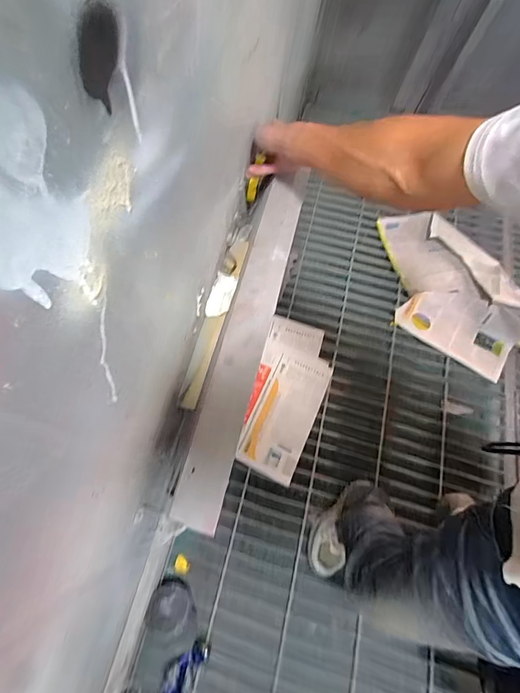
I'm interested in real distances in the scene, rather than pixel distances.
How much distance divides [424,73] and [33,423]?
1.807 m

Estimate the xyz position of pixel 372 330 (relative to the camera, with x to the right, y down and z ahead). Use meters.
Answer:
(0.380, -0.082, 1.394)

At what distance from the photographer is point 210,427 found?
0.493 metres

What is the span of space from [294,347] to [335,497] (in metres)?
0.447

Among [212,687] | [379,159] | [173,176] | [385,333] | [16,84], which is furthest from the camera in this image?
[385,333]

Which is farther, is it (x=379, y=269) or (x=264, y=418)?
(x=379, y=269)

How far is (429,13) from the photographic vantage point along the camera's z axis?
1.230 m

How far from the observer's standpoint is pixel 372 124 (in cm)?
39.5

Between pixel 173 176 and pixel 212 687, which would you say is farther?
pixel 212 687

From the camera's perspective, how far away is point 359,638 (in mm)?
1133

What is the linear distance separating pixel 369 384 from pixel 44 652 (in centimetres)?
114.5

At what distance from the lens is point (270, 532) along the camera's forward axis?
1.182 meters

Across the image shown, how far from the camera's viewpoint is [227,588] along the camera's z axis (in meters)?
1.124

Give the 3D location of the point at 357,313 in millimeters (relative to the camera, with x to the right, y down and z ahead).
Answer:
(334, -144, 1413)

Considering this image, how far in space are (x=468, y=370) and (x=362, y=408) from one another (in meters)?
0.384

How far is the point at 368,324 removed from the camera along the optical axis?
1.401m

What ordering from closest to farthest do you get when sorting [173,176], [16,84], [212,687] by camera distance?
[16,84] < [173,176] < [212,687]

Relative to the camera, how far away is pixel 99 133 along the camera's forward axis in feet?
0.512

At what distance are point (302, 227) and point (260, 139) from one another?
958mm

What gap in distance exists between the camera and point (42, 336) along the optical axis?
0.536 ft

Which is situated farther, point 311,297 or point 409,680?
point 311,297

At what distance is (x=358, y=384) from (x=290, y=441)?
28.5 cm

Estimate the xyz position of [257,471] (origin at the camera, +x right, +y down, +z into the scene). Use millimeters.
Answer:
(-17, 346, 1227)
